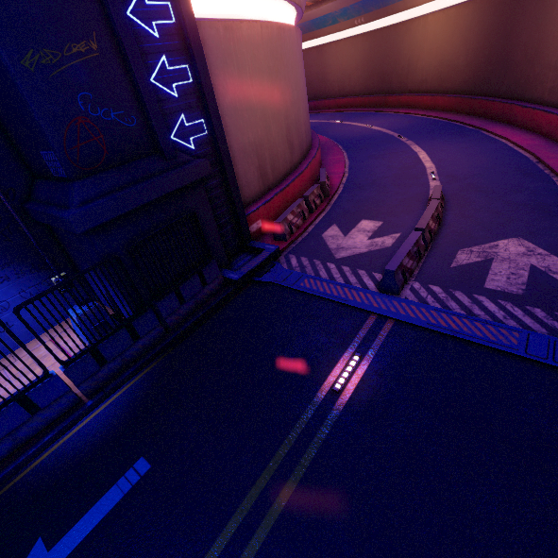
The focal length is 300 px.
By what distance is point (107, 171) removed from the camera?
26.5 feet

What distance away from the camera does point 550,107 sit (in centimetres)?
1807

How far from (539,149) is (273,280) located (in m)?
16.8

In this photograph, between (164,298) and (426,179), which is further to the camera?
(426,179)

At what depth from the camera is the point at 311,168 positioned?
1786cm

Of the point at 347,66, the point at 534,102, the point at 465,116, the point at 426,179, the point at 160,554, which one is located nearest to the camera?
the point at 160,554

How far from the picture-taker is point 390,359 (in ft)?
23.4

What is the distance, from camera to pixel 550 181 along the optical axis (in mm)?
13262

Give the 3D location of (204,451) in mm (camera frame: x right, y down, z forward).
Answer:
(-1525, 3544, 6105)

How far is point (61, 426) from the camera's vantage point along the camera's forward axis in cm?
702

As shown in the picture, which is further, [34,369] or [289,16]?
[289,16]

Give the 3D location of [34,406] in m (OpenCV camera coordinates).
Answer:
(-5.64, 2.95, 6.93)

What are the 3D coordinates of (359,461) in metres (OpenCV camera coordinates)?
(1.47, 3.34, 5.44)

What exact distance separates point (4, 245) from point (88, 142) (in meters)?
4.44

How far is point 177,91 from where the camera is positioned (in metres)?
9.11

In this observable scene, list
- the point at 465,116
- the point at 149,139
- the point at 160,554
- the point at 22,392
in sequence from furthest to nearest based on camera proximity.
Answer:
the point at 465,116, the point at 149,139, the point at 22,392, the point at 160,554

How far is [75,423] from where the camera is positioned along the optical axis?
7202 millimetres

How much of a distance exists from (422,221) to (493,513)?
332 inches

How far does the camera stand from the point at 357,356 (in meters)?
7.32

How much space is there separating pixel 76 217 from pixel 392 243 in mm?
10020

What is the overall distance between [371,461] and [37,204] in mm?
10490

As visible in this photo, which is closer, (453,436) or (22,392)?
(453,436)

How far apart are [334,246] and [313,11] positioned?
4004 centimetres
